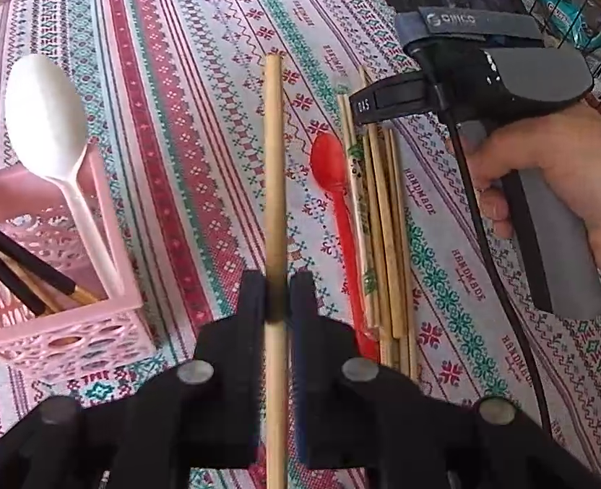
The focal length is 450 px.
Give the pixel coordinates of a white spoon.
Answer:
(50, 131)

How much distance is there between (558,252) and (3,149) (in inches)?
13.67

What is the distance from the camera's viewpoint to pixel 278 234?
0.13 metres

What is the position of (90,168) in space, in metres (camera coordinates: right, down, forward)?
(-0.087, -0.029, 0.169)

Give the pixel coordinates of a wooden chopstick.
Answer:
(274, 181)

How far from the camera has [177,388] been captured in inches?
3.15

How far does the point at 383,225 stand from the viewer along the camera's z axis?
28.8cm

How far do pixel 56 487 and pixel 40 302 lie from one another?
0.15m

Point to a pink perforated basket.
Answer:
(46, 297)

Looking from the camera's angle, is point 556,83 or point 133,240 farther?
point 133,240

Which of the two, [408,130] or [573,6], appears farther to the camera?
[573,6]

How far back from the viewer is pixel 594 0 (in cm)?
38.3

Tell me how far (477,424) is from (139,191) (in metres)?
0.25

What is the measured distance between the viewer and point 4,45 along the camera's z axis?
0.982 ft

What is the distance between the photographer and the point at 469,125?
0.632ft

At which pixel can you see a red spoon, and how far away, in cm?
(339,189), 30.3 cm

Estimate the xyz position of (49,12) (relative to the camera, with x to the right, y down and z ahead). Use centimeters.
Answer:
(-23.7, -21.0, 32.7)

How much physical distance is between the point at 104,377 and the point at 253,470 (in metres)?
0.09

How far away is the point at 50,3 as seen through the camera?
0.33m

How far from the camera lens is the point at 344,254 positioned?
0.28 meters

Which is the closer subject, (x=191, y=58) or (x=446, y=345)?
(x=446, y=345)
